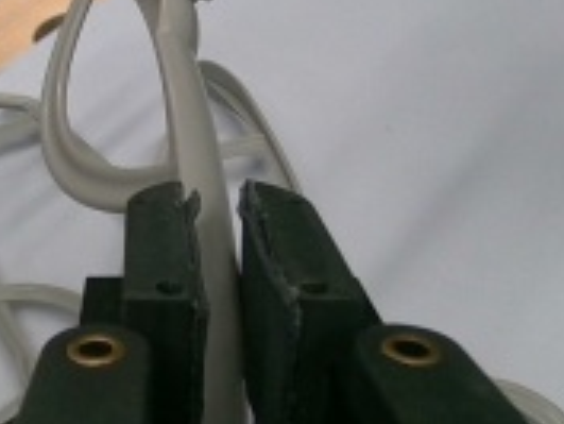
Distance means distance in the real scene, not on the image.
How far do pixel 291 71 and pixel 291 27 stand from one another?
0.138ft

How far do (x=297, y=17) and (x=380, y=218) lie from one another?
166 millimetres

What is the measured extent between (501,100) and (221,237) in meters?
0.341

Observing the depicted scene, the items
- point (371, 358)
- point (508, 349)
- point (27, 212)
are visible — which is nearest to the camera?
point (371, 358)

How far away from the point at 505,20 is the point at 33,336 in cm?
34.2

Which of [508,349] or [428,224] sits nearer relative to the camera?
[508,349]

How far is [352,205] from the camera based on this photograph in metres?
0.367

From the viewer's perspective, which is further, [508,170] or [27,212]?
[508,170]

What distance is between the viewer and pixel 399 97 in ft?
1.366

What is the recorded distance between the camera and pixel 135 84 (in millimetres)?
414

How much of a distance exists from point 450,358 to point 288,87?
0.353 m

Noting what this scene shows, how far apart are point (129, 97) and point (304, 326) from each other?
1.151 ft

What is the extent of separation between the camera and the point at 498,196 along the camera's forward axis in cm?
37.5

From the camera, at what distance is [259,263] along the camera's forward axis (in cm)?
9.3

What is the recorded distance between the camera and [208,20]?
1.495 feet

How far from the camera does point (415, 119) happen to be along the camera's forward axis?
406 millimetres

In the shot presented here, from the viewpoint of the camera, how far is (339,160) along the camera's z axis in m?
0.385

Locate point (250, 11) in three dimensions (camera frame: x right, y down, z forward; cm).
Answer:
(-2.2, -13.3, 46.2)

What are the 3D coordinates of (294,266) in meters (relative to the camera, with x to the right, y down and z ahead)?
(0.001, 0.007, 0.087)

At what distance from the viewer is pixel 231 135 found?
1.289 ft

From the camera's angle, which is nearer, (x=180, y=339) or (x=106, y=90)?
(x=180, y=339)

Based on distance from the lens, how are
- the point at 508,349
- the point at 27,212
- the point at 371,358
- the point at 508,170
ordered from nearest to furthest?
the point at 371,358
the point at 508,349
the point at 27,212
the point at 508,170

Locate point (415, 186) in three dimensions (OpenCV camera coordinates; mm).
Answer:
(67, -13, 376)
